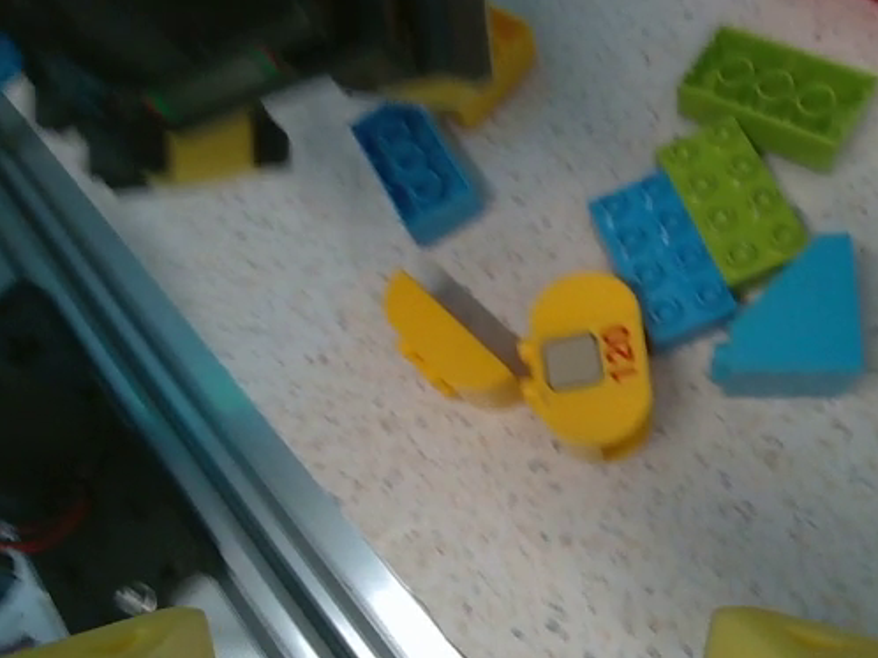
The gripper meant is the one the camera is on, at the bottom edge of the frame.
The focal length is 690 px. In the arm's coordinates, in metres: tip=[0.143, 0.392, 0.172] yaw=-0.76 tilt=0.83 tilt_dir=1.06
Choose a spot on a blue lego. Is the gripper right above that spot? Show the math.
Blue lego: at (794, 344)
Going straight down, the gripper lands at: (580, 633)
Gap right in the image ~ 0.076 m
Gap up in the image ~ 0.085 m
Image right, in the arm's axes = (cos(yaw), sin(yaw)) = (cos(-0.76), sin(-0.76)) = (0.725, -0.689)
Image up, in the arm's axes = (-sin(yaw), cos(yaw)) = (0.689, 0.725)
Move = gap right * image right + gap up * image up = 0.076 * (0.725, -0.689) + 0.085 * (0.689, 0.725) = (0.114, 0.009) m
Target = tip + move = (0.143, 0.392) + (0.114, 0.009) = (0.257, 0.401) m
Length of the move = sqrt(0.114**2 + 0.009**2) = 0.114 m
Lined up (within 0.02 m)? 0.114 >= 0.02, so no
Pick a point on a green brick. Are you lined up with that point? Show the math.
Green brick: at (799, 104)
Going straight down, the gripper lands at: (580, 633)
Gap right in the image ~ 0.096 m
Gap up in the image ~ 0.181 m
Image right, in the arm's axes = (cos(yaw), sin(yaw)) = (cos(-0.76), sin(-0.76)) = (0.725, -0.689)
Image up, in the arm's axes = (-sin(yaw), cos(yaw)) = (0.689, 0.725)
Move = gap right * image right + gap up * image up = 0.096 * (0.725, -0.689) + 0.181 * (0.689, 0.725) = (0.194, 0.065) m
Target = tip + move = (0.143, 0.392) + (0.194, 0.065) = (0.337, 0.457) m
Length of the move = sqrt(0.194**2 + 0.065**2) = 0.205 m
Lined up (within 0.02 m)? 0.205 >= 0.02, so no
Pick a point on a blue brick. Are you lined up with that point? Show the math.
Blue brick: at (434, 189)
Going straight down, the gripper lands at: (580, 633)
Gap right in the image ~ -0.045 m
Gap up in the image ~ 0.175 m
Image right, in the arm's axes = (cos(yaw), sin(yaw)) = (cos(-0.76), sin(-0.76)) = (0.725, -0.689)
Image up, in the arm's axes = (-sin(yaw), cos(yaw)) = (0.689, 0.725)
Move = gap right * image right + gap up * image up = -0.045 * (0.725, -0.689) + 0.175 * (0.689, 0.725) = (0.088, 0.158) m
Target = tip + move = (0.143, 0.392) + (0.088, 0.158) = (0.231, 0.550) m
Length of the move = sqrt(0.088**2 + 0.158**2) = 0.181 m
Lined up (within 0.02 m)? 0.181 >= 0.02, so no
